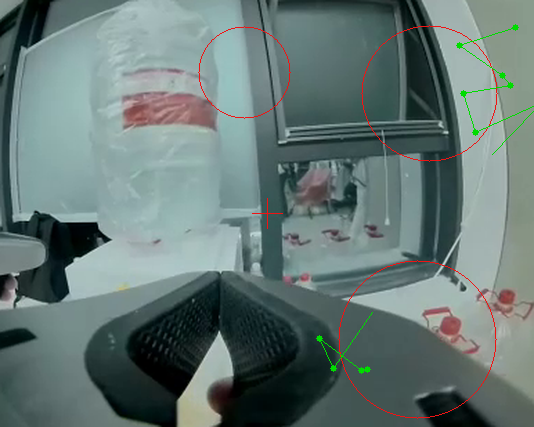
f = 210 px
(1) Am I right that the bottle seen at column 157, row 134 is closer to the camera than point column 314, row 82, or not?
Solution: yep
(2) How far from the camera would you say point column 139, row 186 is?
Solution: 27.9 cm
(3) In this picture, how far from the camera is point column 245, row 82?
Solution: 82.7 cm
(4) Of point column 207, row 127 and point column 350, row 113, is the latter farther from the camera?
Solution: yep
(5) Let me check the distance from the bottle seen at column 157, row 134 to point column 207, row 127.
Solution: 10.1 cm
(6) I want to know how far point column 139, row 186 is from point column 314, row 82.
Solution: 98.2 cm
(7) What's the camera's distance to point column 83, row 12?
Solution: 63.1 cm
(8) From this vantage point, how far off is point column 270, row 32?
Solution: 70.0 cm
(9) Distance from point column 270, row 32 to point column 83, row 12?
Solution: 135.9 cm
